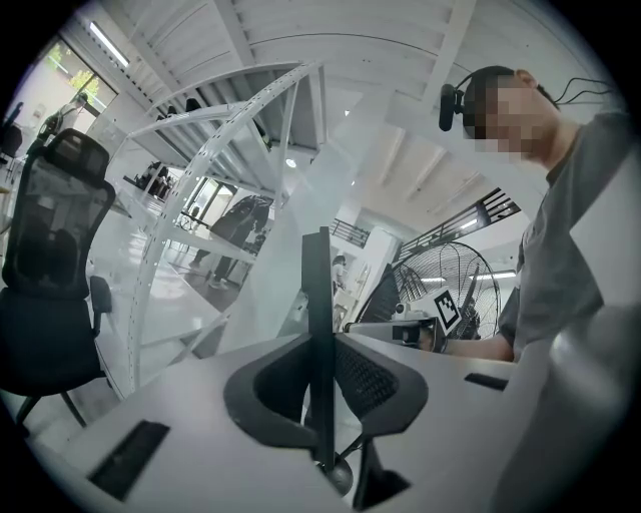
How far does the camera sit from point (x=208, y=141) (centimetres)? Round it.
Point (x=208, y=141) sits about 29 centimetres away.

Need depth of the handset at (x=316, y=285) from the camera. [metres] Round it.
It's roughly 0.11 metres from the lens.

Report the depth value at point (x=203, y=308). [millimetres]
I'd estimate 749 millimetres.

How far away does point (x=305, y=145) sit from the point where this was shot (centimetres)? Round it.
The depth is 93 centimetres.

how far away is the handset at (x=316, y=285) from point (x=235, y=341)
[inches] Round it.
approx 31 inches

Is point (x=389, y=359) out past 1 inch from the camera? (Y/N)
Y

